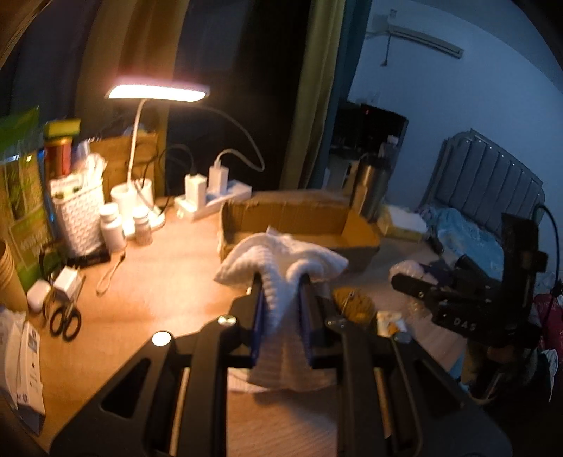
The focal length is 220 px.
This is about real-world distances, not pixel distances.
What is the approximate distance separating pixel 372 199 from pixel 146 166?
0.526 m

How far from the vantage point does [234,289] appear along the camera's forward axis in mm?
295

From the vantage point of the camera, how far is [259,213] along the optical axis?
0.391 m

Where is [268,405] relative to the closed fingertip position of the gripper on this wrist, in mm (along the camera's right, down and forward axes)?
(-11, 149, 35)

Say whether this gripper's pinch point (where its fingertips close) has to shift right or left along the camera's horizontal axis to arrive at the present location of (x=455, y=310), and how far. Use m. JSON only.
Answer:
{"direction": "right", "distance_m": 0.133}

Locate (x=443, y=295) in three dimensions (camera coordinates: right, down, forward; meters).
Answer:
(0.141, 0.059, 0.139)

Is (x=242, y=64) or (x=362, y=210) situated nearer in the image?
(x=362, y=210)

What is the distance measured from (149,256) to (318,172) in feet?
3.403

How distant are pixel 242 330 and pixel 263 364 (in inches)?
1.43

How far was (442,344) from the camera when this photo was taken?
9.35 inches

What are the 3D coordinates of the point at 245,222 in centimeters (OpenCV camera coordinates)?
(-6.3, -0.9, 39.3)

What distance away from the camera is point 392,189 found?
1966mm

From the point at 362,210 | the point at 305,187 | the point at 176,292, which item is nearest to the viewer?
the point at 176,292

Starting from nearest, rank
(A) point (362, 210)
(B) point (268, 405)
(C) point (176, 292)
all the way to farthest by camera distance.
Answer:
1. (B) point (268, 405)
2. (C) point (176, 292)
3. (A) point (362, 210)

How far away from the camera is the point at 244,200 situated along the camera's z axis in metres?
0.531

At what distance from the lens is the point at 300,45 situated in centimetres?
77.6

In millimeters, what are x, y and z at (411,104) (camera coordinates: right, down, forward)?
(1248, -1164, 1523)

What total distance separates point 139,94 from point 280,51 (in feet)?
3.316

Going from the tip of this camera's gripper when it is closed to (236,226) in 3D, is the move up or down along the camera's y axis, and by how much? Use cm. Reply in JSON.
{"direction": "up", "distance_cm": 3.7}

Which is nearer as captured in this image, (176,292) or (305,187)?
(176,292)

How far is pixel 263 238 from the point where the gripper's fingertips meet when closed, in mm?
30

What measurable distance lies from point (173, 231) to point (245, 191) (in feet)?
0.684

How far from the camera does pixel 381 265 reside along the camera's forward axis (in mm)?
398

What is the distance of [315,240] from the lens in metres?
0.429

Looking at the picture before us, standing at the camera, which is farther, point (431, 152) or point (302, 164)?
point (431, 152)

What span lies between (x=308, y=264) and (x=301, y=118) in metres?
0.955

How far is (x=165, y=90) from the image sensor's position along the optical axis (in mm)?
209
